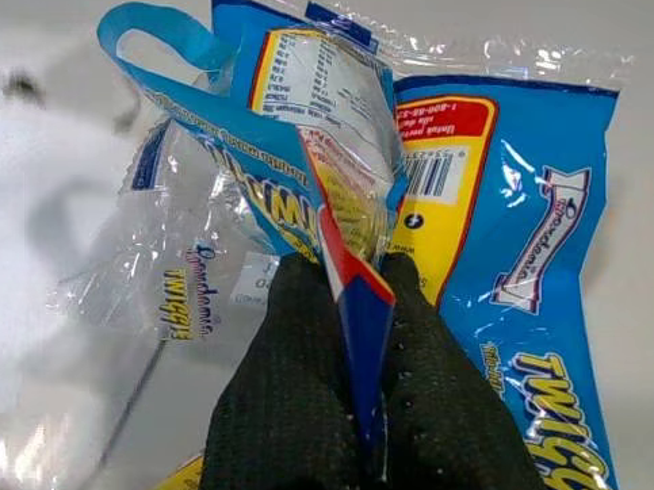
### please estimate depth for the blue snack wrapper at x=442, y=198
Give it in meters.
0.121

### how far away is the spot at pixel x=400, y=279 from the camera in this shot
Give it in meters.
0.086

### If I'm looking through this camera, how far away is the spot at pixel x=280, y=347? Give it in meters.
0.067

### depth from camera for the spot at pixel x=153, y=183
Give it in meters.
0.122

